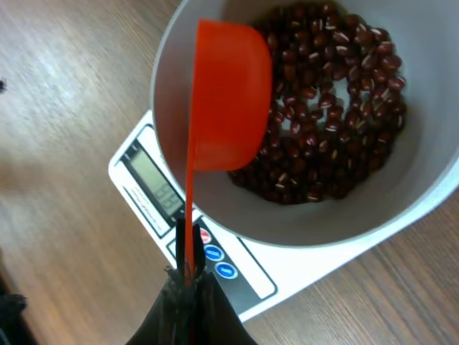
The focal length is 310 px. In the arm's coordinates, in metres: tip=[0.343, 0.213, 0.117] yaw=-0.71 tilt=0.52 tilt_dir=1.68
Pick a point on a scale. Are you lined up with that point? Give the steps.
Scale: pixel (264, 272)
Where the gripper would land: (270, 208)
Offset right in the image: about 0.001 m
Offset up in the image: about -0.037 m
Image right, in the arm's axes = (cos(yaw), sin(yaw)) = (cos(-0.71), sin(-0.71)) = (0.758, -0.652)
Image up, in the arm's axes = (-sin(yaw), cos(yaw)) = (0.652, 0.758)
Move = offset right * image right + offset up * image up = 0.001 * (0.758, -0.652) + (-0.037) * (0.652, 0.758) = (-0.023, -0.029) m
New position = tip + move = (0.343, 0.213) + (-0.023, -0.029) = (0.320, 0.184) m
Distance to move = sqrt((-0.023)^2 + (-0.029)^2) = 0.037 m
Lined up (within 0.02 m)? 0.037 >= 0.02, so no
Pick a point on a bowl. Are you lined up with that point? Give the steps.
Bowl: pixel (451, 68)
Where the gripper would land: (270, 208)
Offset right in the image: about 0.076 m
Offset up in the image: about 0.070 m
Image right, in the arm's axes = (cos(yaw), sin(yaw)) = (cos(-0.71), sin(-0.71)) = (0.758, -0.652)
Image up, in the arm's axes = (-sin(yaw), cos(yaw)) = (0.652, 0.758)
Move = offset right * image right + offset up * image up = 0.076 * (0.758, -0.652) + 0.070 * (0.652, 0.758) = (0.103, 0.004) m
New position = tip + move = (0.343, 0.213) + (0.103, 0.004) = (0.446, 0.217) m
Distance to move = sqrt(0.103^2 + 0.004^2) = 0.103 m
Lined up (within 0.02 m)? 0.103 >= 0.02, so no
